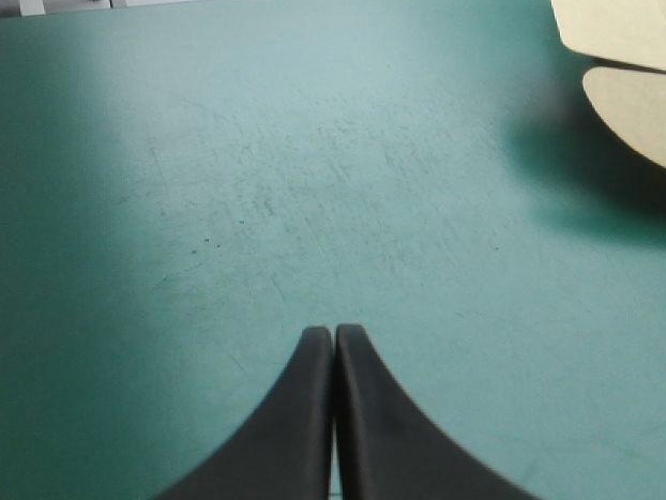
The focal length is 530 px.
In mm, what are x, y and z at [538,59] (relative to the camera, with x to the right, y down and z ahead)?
(230, -214, 591)

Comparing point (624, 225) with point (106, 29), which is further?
point (106, 29)

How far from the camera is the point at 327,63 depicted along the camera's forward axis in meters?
0.554

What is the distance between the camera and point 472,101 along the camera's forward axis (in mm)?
522

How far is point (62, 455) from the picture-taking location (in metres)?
0.259

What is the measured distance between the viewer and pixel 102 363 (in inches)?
11.56

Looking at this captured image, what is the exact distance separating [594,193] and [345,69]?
27.2 centimetres

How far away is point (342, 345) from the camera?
105 mm

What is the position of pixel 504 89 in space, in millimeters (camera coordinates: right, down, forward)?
(176, -165, 541)

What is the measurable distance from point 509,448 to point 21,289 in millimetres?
292

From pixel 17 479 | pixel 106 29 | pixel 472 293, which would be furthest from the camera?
pixel 106 29

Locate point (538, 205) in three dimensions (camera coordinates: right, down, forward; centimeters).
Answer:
(16.0, -3.5, 41.5)

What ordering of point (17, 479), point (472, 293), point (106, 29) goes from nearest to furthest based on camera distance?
point (17, 479), point (472, 293), point (106, 29)

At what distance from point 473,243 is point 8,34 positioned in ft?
1.687

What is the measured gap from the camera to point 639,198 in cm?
42.9

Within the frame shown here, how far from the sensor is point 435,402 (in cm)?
29.0

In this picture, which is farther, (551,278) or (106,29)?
(106,29)

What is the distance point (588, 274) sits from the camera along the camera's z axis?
36.4cm

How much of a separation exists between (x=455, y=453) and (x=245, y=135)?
0.415 meters

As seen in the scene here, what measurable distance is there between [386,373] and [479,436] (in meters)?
0.208

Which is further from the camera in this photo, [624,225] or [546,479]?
[624,225]

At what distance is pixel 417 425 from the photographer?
0.257 ft

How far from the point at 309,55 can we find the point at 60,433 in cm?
43.5
